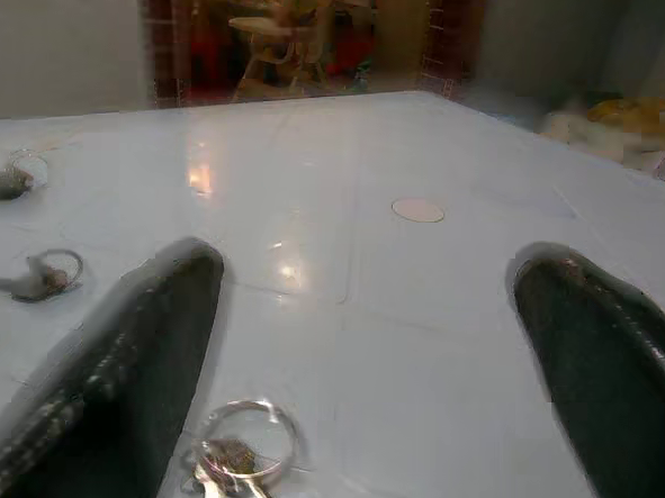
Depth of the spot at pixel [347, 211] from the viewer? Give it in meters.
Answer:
0.405 meters.
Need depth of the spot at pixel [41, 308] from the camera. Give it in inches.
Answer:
10.3 inches.
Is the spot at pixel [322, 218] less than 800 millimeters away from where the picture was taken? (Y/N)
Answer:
Y.
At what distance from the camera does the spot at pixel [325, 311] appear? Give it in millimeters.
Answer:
287 millimeters.
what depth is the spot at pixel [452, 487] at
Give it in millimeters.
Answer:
197 millimeters.
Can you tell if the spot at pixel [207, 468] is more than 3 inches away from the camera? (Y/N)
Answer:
Y.
